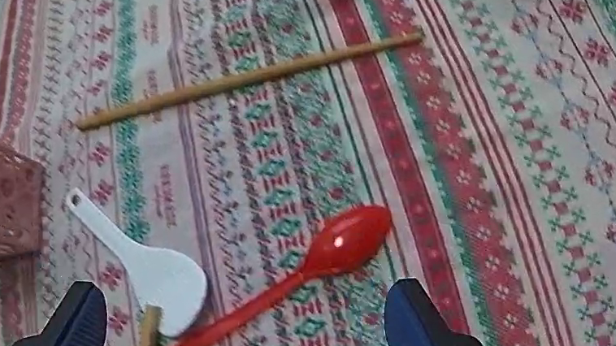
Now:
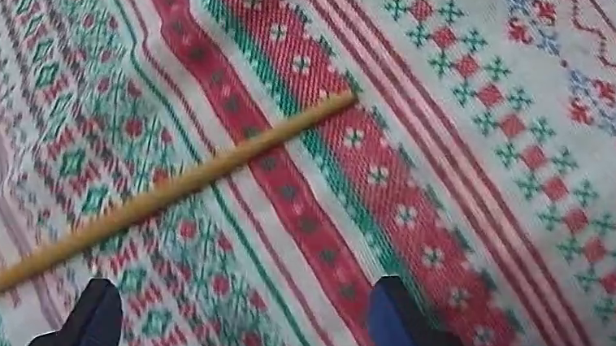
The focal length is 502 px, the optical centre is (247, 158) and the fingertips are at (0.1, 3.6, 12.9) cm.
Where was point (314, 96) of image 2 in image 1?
[398, 33]
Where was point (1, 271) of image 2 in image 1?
[152, 97]
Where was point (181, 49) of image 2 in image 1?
out of view
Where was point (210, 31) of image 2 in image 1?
out of view
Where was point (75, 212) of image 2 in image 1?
[230, 68]
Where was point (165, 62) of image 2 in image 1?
out of view
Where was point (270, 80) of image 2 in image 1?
[377, 21]
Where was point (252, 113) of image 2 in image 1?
[362, 34]
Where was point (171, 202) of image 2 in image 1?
[298, 71]
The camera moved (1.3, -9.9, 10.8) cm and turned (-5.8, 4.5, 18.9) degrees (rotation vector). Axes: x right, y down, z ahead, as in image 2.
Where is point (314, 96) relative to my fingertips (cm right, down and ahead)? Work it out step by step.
Same point in image 1: (398, 33)
Lens distortion: too large to triangulate
Depth by eye ≈ 15.9 cm
Right of the camera = (x - centre x) × depth / focal length = (314 - 247) × 15.9 / 502 = 2.1 cm
Down from the camera = (y - centre y) × depth / focal length = (96 - 158) × 15.9 / 502 = -2.0 cm
From the fingertips = (right, down, depth) - fingertips = (2.1, -2.0, 15.9) - (0.1, 3.6, 12.9) = (2.0, -5.6, 3.0) cm
Between the fingers? no
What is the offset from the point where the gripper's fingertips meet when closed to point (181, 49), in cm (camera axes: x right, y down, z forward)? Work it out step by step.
Same point in image 1: out of view, so can't triangulate
Depth by eye ≈ 17.4 cm
Right of the camera = (x - centre x) × depth / focal length = (181 - 247) × 17.4 / 502 = -2.3 cm
Down from the camera = (y - centre y) × depth / focal length = (49 - 158) × 17.4 / 502 = -3.8 cm
From the fingertips = (right, down, depth) - fingertips = (-2.3, -3.8, 17.4) - (0.1, 3.6, 12.9) = (-2.4, -7.4, 4.5) cm
Between the fingers? no
